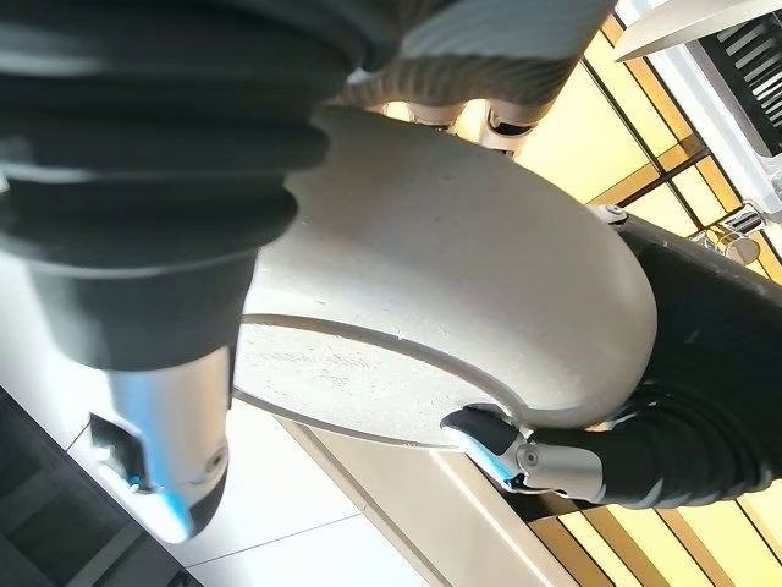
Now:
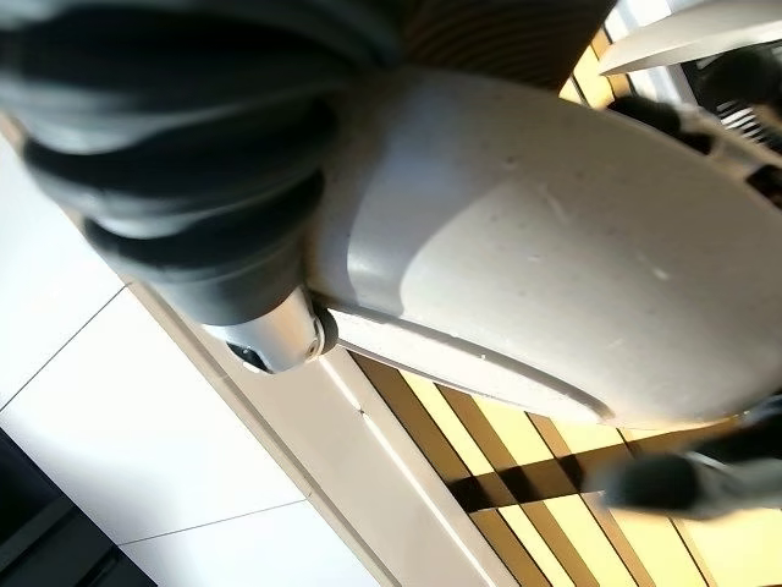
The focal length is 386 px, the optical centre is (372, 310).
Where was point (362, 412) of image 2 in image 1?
hidden
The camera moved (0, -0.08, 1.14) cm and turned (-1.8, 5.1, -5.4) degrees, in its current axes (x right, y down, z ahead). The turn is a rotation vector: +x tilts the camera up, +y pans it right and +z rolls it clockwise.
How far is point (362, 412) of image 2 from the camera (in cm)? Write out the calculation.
Same point in image 1: hidden, so can't triangulate
Depth by eye ≈ 80.3 cm
